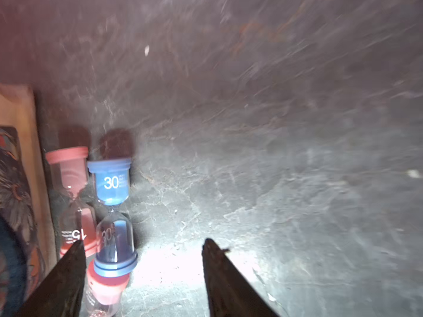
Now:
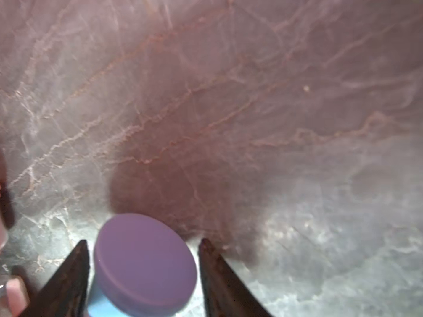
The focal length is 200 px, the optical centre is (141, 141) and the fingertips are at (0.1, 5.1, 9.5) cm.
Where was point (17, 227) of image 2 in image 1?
[91, 177]
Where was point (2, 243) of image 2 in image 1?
[86, 182]
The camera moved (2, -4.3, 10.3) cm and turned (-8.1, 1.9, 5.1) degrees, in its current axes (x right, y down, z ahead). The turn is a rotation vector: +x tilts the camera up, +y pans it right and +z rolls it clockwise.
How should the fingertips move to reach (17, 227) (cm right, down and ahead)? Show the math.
Same point in image 1: (91, 177)
Lens distortion: small
Corrected for the turn = (91, 177) rotated by (8.1, -1.9, -5.1) degrees = (87, 153)
Shift in y = 153 - 227 = -74 px
Pixels from centre = 153 - 141 = 12 px
Depth = (focal length · move down - pixels from centre · move ahead) / shift = (200 · (-4.3) - 12 · 10.3) / (-74) = (-860 - 123.6) / (-74) = -983.6 / (-74) = 13.3 cm
Right of the camera ≈ -8.2 cm
Down from the camera ≈ 5.4 cm
From the fingertips = (right, down, depth) - fingertips = (-8.2, 5.4, 13.3) - (0.1, 5.1, 9.5) = (-8.3, 0.3, 3.8) cm
Between the fingers? no
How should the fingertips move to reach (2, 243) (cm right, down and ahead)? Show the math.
Same point in image 1: (86, 182)
Lens distortion: small
Corrected for the turn = (86, 182) rotated by (8.1, -1.9, -5.1) degrees = (83, 158)
Shift in y = 158 - 243 = -85 px
Pixels from centre = 158 - 141 = 17 px
Depth = (focal length · move down - pixels from centre · move ahead) / shift = (200 · (-4.3) - 17 · 10.3) / (-85) = (-860 - 175.1) / (-85) = -1035.1 / (-85) = 12.2 cm
Right of the camera ≈ -8.5 cm
Down from the camera ≈ 5.9 cm
From the fingertips = (right, down, depth) - fingertips = (-8.5, 5.9, 12.2) - (0.1, 5.1, 9.5) = (-8.6, 0.8, 2.7) cm
Between the fingers? no
